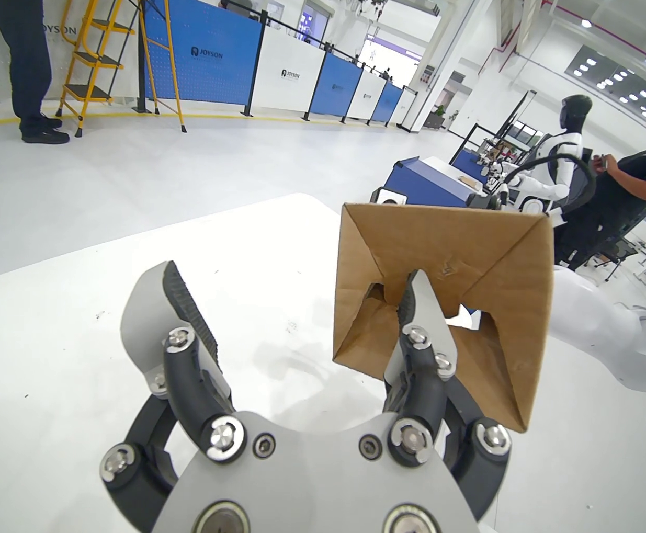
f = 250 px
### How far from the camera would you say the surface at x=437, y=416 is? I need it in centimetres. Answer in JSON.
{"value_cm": 6.6}

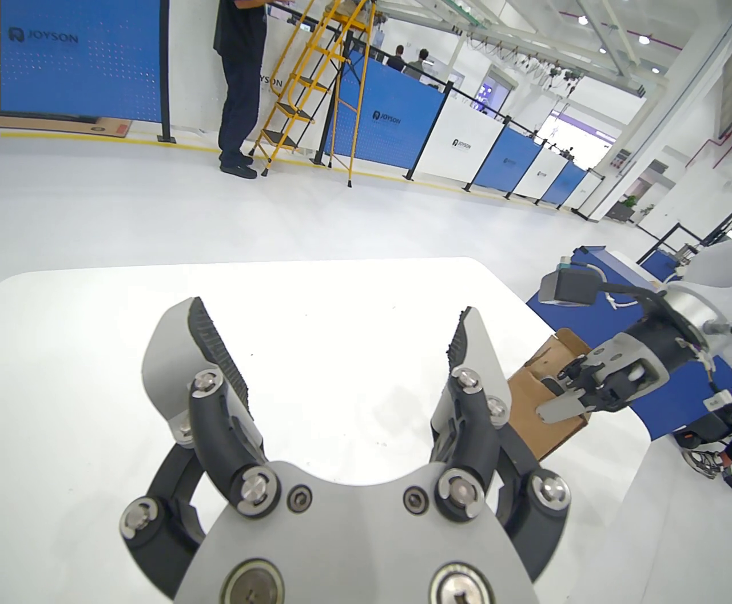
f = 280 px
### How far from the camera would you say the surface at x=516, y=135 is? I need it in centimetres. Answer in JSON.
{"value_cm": 393.5}

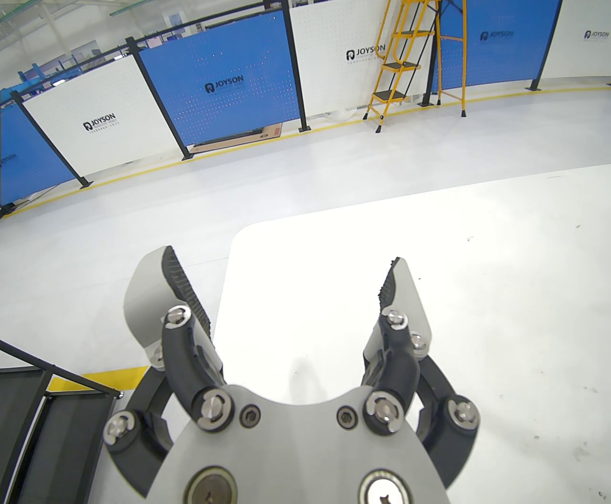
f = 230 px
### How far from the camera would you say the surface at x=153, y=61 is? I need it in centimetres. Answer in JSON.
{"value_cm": 192.8}

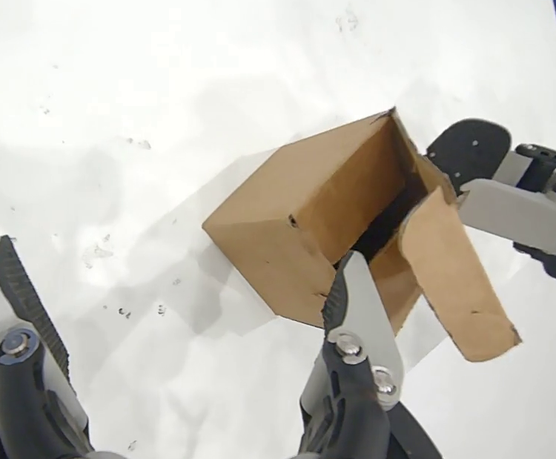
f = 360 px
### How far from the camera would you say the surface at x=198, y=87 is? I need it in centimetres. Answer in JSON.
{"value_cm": 20.6}

